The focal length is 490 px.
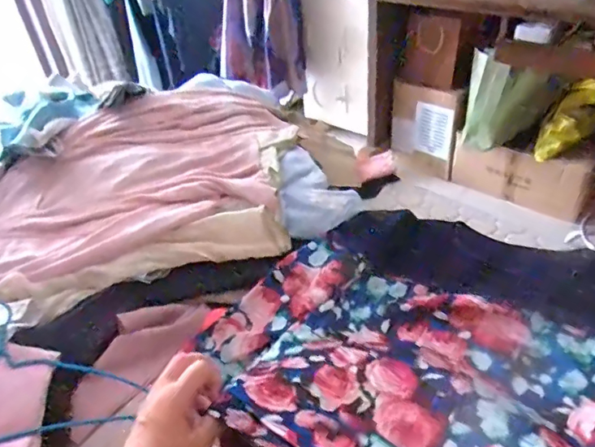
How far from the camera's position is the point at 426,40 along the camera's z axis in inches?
68.74

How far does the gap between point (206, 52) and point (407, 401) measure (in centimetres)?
229.2

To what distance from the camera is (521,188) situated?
1747mm

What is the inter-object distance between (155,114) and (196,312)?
18.93 inches

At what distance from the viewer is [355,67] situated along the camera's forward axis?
2.08 m

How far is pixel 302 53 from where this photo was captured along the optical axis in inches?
84.19

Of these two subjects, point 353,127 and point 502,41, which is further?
point 353,127

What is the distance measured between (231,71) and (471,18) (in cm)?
104.7

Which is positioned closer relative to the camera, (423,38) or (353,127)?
(423,38)

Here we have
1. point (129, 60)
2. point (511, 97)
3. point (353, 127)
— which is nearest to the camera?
point (511, 97)

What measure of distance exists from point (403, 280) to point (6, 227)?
2.107 feet

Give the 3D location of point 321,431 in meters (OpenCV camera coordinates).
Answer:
(0.023, 0.202, 0.479)

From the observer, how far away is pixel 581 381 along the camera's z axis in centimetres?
60.6

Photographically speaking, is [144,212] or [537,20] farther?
[537,20]

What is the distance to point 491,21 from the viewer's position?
1.53 m

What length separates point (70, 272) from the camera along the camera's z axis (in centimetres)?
70.8

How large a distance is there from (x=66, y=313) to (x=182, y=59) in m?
2.03

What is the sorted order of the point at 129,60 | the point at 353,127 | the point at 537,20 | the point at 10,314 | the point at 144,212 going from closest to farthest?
the point at 10,314 < the point at 144,212 < the point at 537,20 < the point at 353,127 < the point at 129,60

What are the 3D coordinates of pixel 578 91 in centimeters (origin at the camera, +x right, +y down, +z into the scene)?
(83.4, -39.3, 149.9)

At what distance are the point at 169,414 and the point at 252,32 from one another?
6.277 ft

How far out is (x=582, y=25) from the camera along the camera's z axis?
131.1 cm

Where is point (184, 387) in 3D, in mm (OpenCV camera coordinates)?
(-104, 150, 447)

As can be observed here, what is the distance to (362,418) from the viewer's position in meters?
0.52
